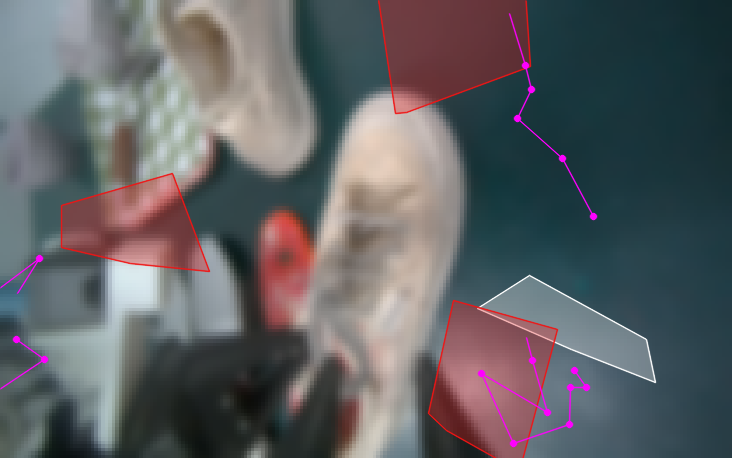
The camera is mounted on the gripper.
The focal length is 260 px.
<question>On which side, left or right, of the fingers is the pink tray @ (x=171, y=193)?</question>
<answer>Left, judging by the image.</answer>
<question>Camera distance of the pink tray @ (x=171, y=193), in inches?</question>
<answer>13.2 inches, roughly.</answer>
